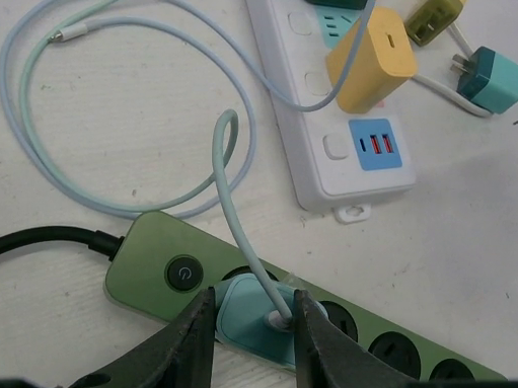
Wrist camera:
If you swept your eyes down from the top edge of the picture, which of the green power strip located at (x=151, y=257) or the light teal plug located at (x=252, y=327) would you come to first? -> the green power strip
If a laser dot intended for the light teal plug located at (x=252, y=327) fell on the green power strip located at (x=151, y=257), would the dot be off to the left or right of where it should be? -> left
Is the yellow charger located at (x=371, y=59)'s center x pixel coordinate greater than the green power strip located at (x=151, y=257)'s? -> yes
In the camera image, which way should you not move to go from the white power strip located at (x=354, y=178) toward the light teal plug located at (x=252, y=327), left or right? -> right
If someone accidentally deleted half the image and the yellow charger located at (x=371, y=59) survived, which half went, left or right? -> left
